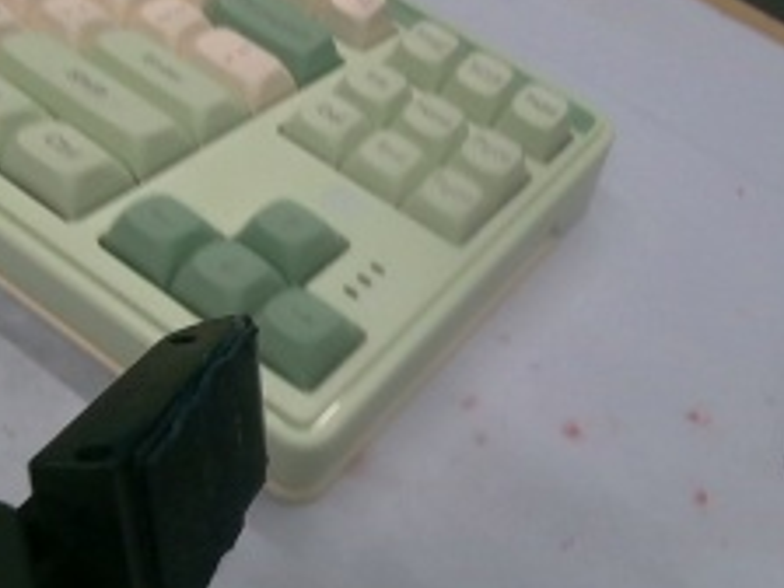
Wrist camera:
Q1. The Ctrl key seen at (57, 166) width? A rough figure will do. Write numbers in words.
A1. two centimetres

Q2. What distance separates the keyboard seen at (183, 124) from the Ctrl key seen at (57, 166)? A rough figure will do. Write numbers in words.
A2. three centimetres

